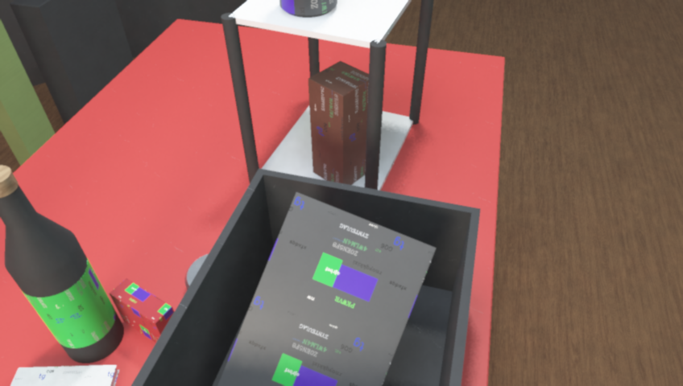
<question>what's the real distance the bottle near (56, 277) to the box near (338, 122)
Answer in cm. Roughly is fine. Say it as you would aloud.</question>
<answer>forty-four centimetres</answer>
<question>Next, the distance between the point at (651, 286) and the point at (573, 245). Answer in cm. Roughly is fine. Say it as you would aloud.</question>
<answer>twenty-nine centimetres</answer>
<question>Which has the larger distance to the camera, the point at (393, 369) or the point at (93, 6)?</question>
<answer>the point at (93, 6)</answer>
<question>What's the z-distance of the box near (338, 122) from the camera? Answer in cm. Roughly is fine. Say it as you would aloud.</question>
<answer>eighty-two centimetres</answer>
